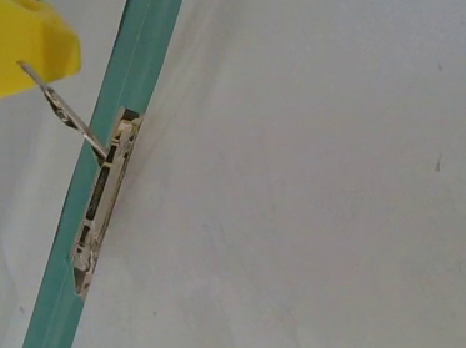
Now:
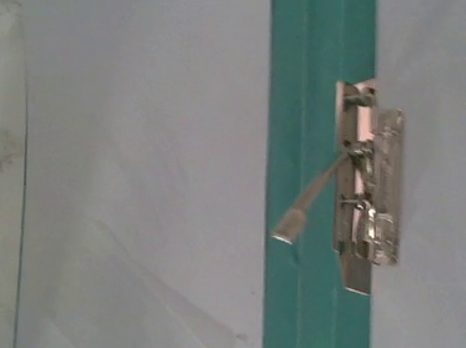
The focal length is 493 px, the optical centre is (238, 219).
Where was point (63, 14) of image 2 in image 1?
hidden
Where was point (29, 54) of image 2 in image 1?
out of view
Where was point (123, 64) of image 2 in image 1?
hidden
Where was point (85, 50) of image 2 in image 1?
hidden
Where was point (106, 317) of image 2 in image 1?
out of view
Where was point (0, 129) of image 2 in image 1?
out of view
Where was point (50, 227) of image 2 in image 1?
out of view
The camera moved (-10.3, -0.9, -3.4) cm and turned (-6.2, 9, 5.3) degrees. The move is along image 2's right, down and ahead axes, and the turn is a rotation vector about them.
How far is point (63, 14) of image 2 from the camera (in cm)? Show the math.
Same point in image 1: hidden, so can't triangulate
Estimated depth ~ 35.6 cm
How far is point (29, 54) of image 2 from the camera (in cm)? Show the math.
Same point in image 1: out of view, so can't triangulate
Estimated depth ~ 37.6 cm
